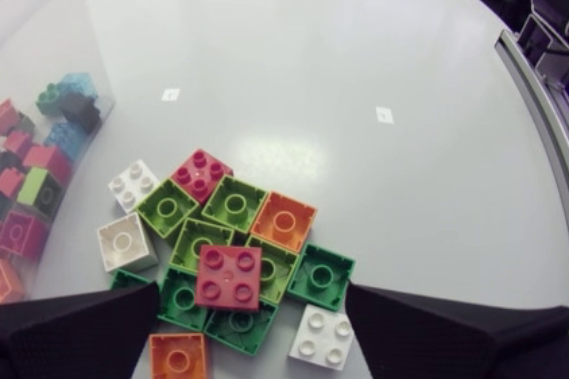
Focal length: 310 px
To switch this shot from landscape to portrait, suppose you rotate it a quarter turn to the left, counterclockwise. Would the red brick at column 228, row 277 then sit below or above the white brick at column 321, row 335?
below
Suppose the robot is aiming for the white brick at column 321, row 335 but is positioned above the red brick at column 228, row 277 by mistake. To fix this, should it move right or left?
right
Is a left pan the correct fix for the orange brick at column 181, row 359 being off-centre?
yes
